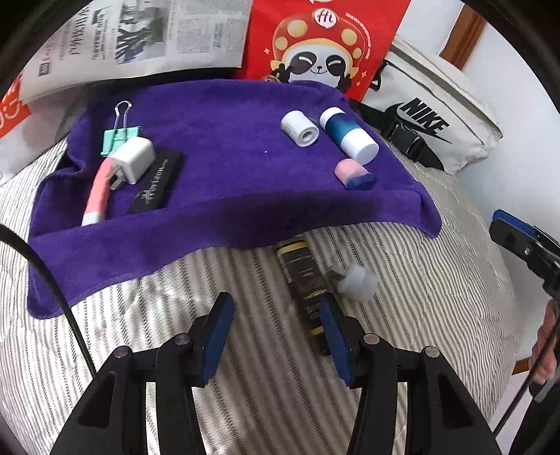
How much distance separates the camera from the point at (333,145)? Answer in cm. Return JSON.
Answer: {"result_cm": 22.8}
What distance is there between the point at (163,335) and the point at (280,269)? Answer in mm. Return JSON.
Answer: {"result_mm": 87}
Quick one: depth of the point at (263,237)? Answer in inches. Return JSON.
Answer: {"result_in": 5.5}
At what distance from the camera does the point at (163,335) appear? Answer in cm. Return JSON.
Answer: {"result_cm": 10.5}
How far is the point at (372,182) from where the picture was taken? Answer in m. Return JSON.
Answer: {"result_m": 0.186}
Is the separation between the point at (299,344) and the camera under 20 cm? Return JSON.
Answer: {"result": true}
